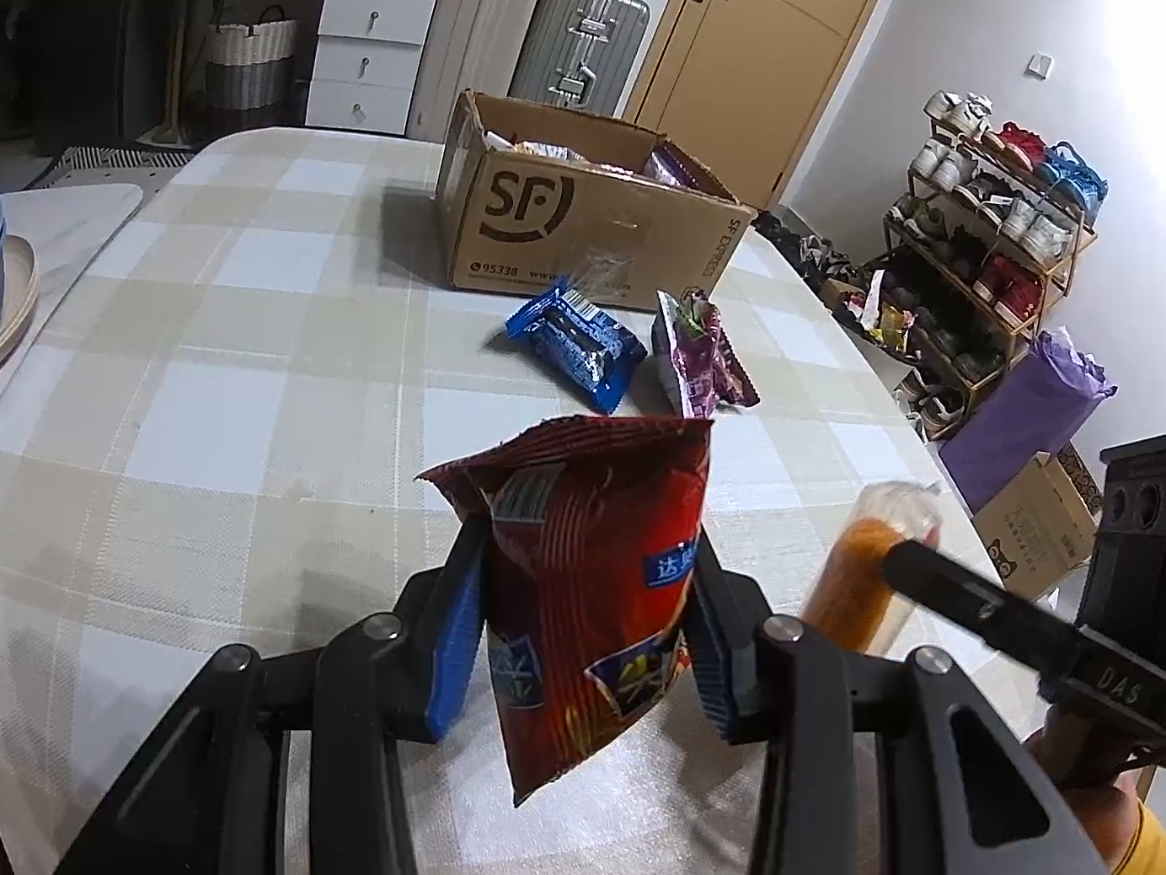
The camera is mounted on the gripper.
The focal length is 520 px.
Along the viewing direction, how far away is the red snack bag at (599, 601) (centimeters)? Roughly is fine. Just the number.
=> 8
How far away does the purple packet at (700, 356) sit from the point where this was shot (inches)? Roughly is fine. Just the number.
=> 12
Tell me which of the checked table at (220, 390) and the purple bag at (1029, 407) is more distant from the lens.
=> purple bag
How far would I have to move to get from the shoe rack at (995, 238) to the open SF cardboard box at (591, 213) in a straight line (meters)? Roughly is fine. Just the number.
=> 1.79
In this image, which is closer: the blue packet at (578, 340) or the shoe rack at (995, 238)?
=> blue packet
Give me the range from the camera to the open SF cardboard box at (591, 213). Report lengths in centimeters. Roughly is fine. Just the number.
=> 33
